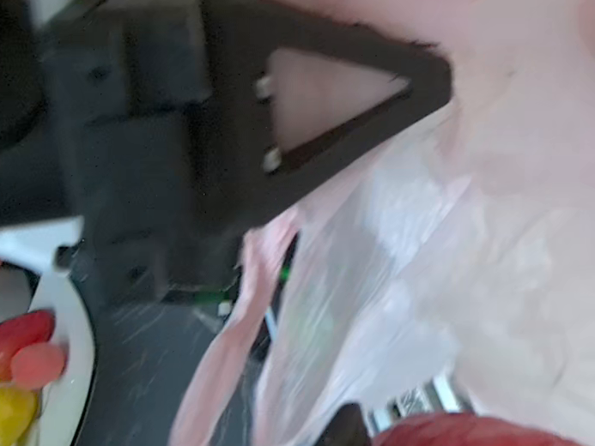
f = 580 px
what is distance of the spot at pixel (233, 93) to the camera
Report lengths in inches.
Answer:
6.5 inches.
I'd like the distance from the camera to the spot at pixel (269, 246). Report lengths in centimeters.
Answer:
21.4 centimeters.
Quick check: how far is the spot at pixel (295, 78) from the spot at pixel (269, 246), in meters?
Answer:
0.057 meters.
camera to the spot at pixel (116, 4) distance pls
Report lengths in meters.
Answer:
0.144 meters.
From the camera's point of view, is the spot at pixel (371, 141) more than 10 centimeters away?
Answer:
Yes.
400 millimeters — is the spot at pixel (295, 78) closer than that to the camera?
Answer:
Yes.
